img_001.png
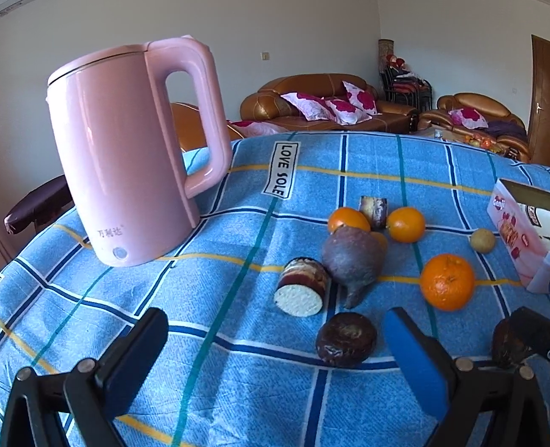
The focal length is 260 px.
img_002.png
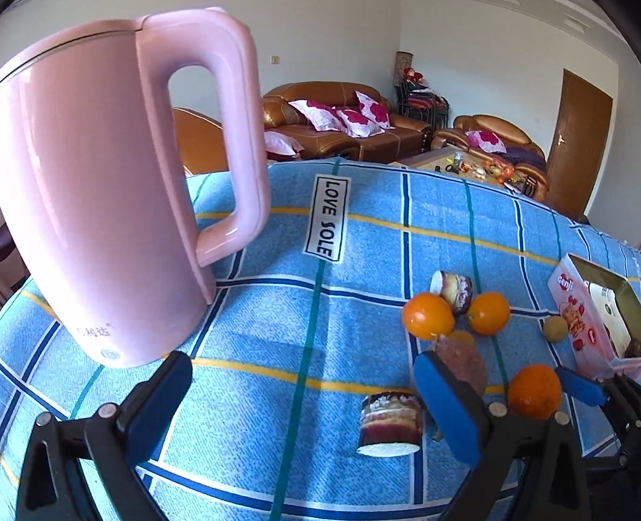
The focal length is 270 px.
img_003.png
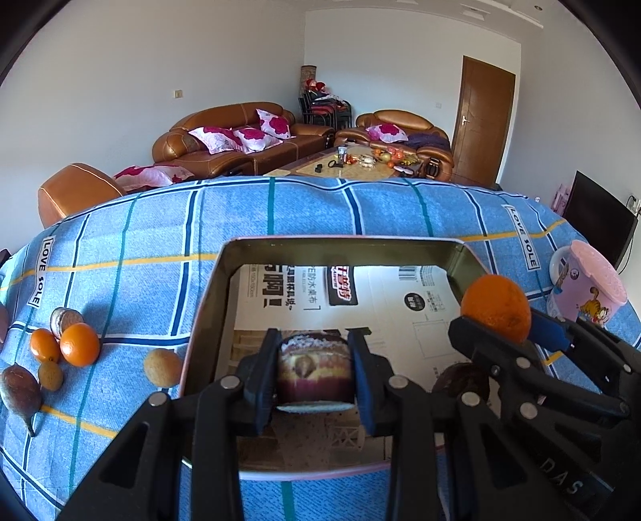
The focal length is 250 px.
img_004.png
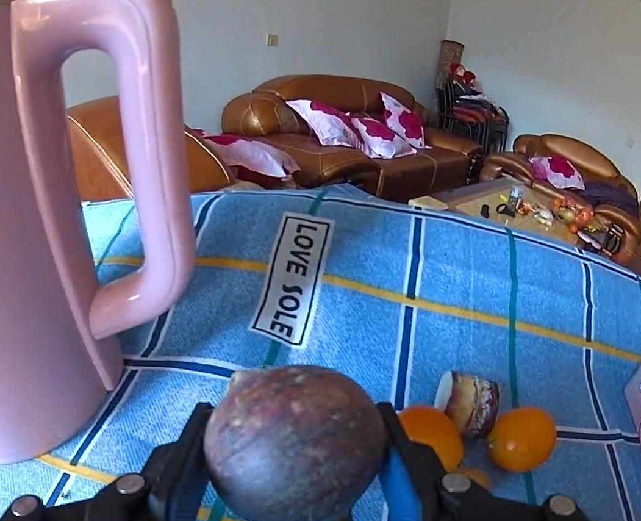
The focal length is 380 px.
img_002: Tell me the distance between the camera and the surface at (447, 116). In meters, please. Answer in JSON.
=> {"value_m": 3.37}
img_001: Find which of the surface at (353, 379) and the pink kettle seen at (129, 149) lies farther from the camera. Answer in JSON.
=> {"value": "pink kettle seen at (129, 149)"}
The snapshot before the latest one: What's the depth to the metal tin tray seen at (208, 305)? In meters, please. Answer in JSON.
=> {"value_m": 0.13}
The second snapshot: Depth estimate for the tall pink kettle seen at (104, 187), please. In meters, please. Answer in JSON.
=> {"value_m": 0.10}
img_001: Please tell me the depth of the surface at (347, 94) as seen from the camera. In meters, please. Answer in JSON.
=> {"value_m": 2.68}
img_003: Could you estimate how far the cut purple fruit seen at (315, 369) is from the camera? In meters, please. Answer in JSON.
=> {"value_m": 0.09}
